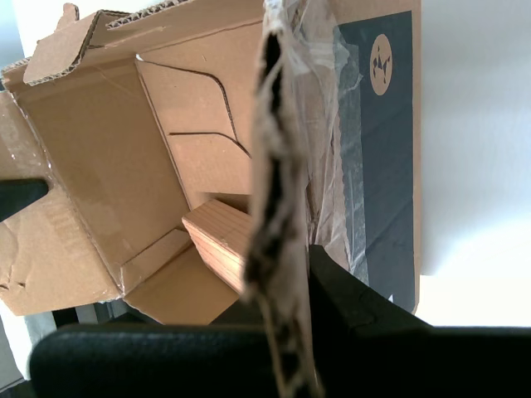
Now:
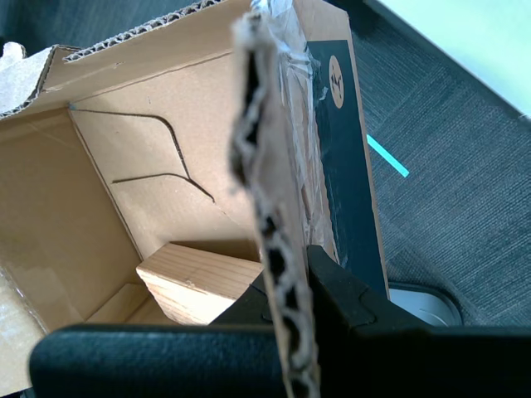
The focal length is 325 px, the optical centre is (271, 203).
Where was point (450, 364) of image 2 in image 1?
on the gripper
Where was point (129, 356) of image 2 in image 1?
on the gripper
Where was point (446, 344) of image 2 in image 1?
on the gripper
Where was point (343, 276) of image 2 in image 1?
on the gripper
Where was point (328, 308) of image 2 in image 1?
on the gripper
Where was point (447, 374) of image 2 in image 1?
on the gripper
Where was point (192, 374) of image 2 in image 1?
on the gripper
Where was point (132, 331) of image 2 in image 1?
on the gripper
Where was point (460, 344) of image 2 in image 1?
on the gripper
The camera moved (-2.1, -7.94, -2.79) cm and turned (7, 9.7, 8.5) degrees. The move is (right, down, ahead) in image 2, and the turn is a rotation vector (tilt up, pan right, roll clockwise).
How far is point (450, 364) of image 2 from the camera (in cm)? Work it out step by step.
Match in image 1: it moves with the camera, so can't triangulate
Depth by eye ≈ 3.6 cm
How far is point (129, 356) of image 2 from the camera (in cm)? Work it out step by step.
Match in image 1: it moves with the camera, so can't triangulate
Depth by eye ≈ 3.6 cm
